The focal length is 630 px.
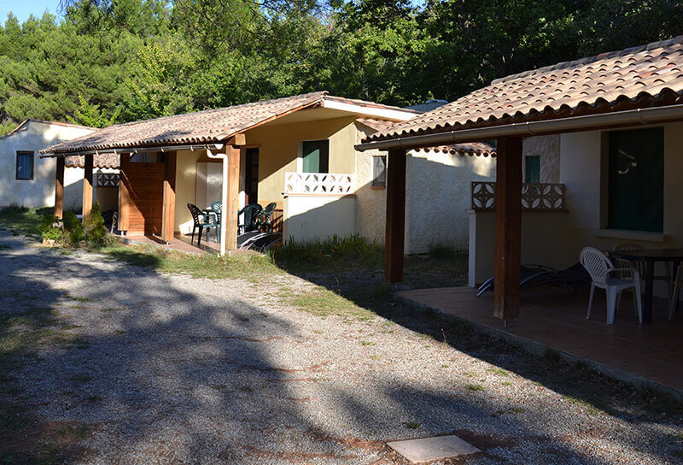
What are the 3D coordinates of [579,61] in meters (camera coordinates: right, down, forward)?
(3.39, -2.44, 9.02)

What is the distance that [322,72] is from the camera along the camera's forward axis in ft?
88.6

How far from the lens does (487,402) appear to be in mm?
4875

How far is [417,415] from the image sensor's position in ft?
14.8

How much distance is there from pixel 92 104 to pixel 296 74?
51.6ft

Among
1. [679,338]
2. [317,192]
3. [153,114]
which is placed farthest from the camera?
[153,114]

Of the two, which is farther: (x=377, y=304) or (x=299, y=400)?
(x=377, y=304)

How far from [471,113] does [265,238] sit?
27.2 ft

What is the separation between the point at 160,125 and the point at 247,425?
1507 cm

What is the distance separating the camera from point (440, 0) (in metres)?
23.8

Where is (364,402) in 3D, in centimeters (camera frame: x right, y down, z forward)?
(18, 129, 480)

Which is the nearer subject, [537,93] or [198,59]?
[537,93]

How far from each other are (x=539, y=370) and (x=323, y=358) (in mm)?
2006

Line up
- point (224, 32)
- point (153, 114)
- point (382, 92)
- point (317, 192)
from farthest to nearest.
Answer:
point (153, 114)
point (382, 92)
point (317, 192)
point (224, 32)

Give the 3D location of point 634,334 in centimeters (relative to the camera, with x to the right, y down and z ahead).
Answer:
(304, 106, 655)

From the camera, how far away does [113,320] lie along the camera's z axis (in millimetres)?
7406

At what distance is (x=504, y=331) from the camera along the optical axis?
22.0 feet

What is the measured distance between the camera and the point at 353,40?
24641 mm

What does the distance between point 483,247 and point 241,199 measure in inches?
377

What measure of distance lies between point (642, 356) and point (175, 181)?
40.4 feet

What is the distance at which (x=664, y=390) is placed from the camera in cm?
482

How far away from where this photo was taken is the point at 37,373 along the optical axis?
521 centimetres

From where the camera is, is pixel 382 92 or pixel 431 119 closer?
pixel 431 119
